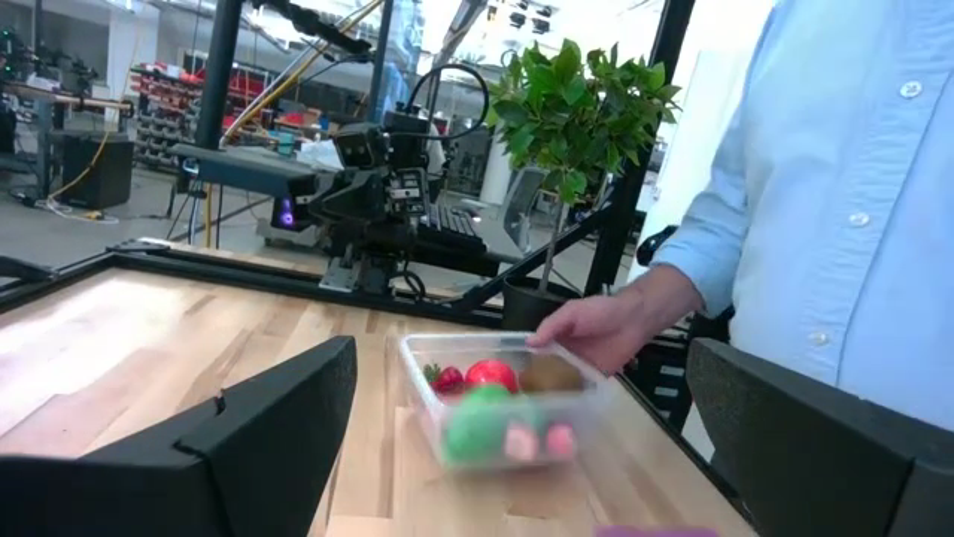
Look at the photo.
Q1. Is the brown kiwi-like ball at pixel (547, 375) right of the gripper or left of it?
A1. right

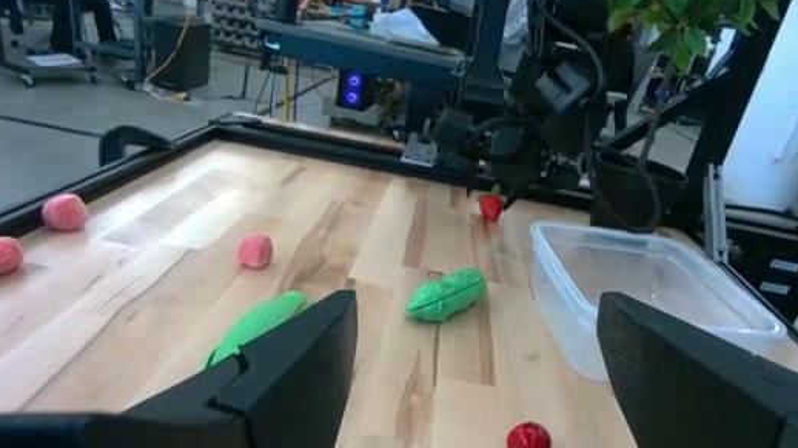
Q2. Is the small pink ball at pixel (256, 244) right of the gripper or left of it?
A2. left

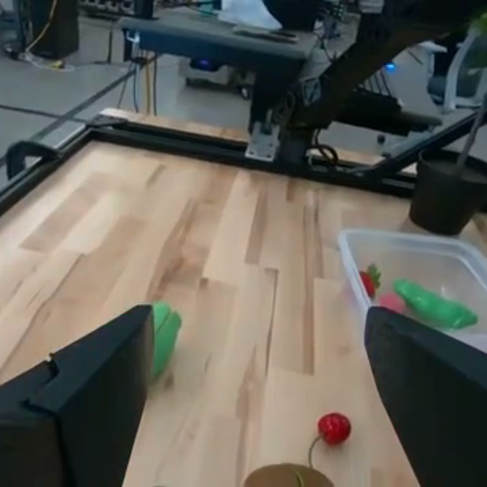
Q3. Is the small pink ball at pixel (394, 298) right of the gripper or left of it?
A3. right

